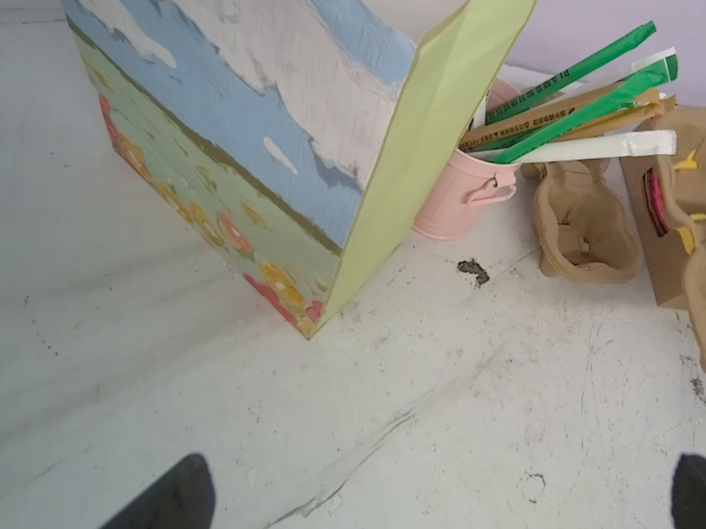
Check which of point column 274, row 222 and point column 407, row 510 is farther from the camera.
Point column 407, row 510.
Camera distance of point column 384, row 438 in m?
0.35 m.
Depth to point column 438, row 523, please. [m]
0.33 m.
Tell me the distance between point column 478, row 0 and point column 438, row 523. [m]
0.31 m.
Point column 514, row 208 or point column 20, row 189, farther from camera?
Point column 514, row 208.
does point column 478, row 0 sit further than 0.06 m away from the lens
Yes.
